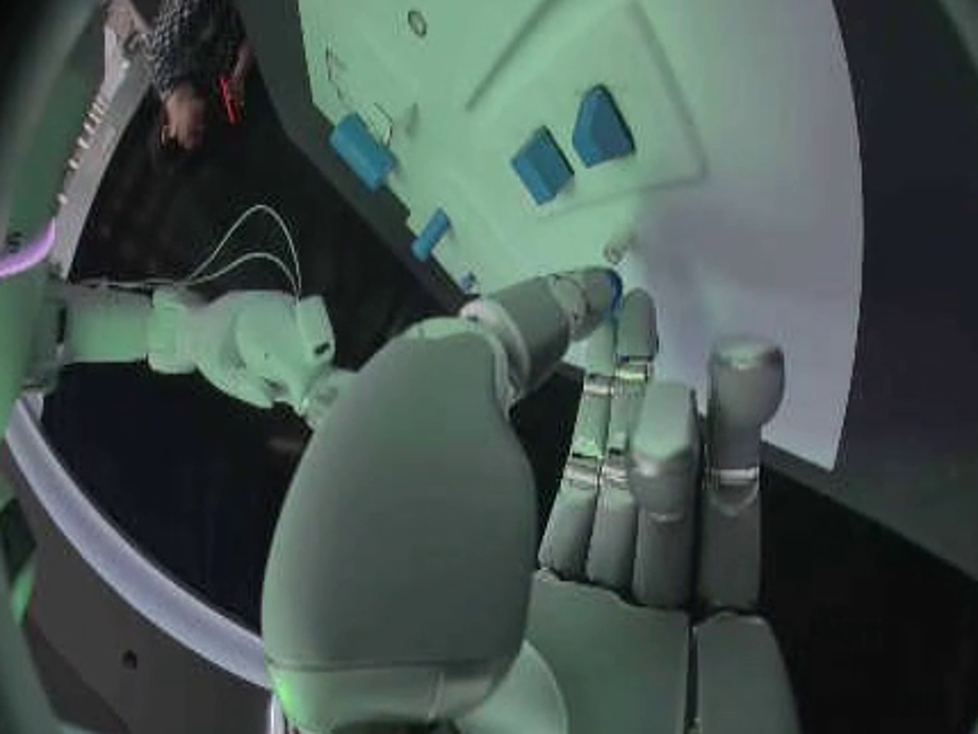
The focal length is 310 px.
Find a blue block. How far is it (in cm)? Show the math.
Position in the image: (541, 165)
Opposite edges: (527, 143), (558, 193)
Apparent size = √((558 - 527)² + (193 - 143)²) = 59 px
True size ≈ 2.2 cm
Distance from the camera = focal length · true size / apparent size = 310 · 2.2 / 59 = 11.6 cm
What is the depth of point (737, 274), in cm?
10.7
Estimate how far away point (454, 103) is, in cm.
13.4
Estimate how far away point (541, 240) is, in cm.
19.3
